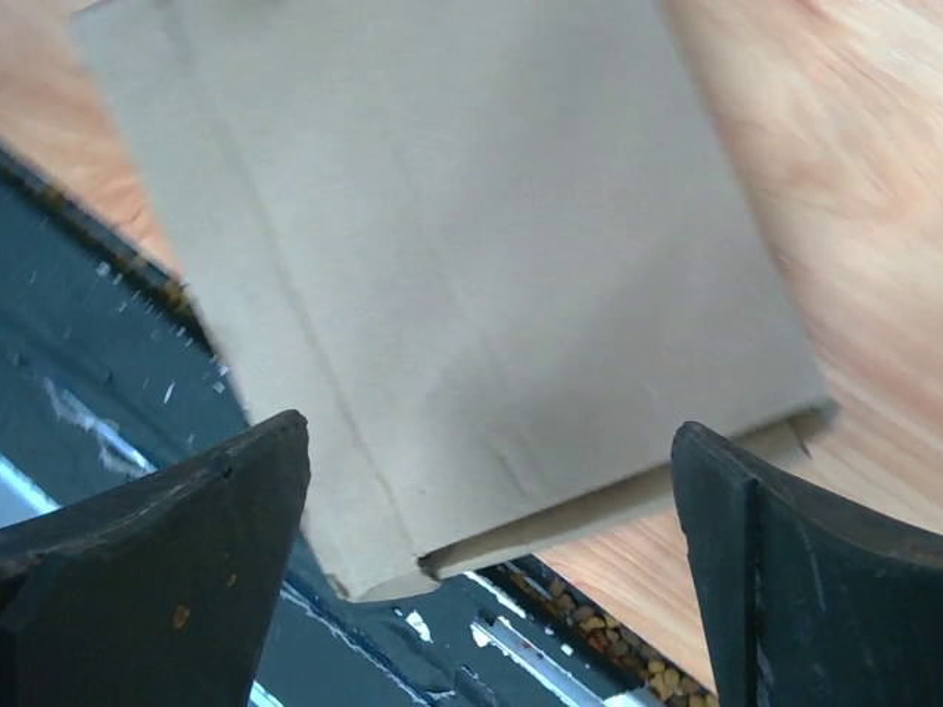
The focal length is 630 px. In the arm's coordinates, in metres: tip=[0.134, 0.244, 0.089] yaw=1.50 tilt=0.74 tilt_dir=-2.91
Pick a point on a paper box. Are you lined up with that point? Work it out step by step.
Paper box: pixel (486, 286)
Going straight down, the gripper lands at: (537, 382)
Offset right in the picture ≈ -0.016 m
Offset up in the picture ≈ 0.029 m
Picture right, in the arm's axes = (cos(yaw), sin(yaw)) = (cos(1.50), sin(1.50)) = (0.071, 0.997)
Picture up, in the arm's axes = (-sin(yaw), cos(yaw)) = (-0.997, 0.071)
Move = offset right × picture right + offset up × picture up = -0.016 × (0.071, 0.997) + 0.029 × (-0.997, 0.071) = (-0.030, -0.014) m
Goal = tip + move = (0.134, 0.244) + (-0.030, -0.014) = (0.104, 0.230) m
Length of the move = √((-0.030)² + (-0.014)²) = 0.033 m
Lined up (within 0.02 m)? 0.033 ≥ 0.02, so no
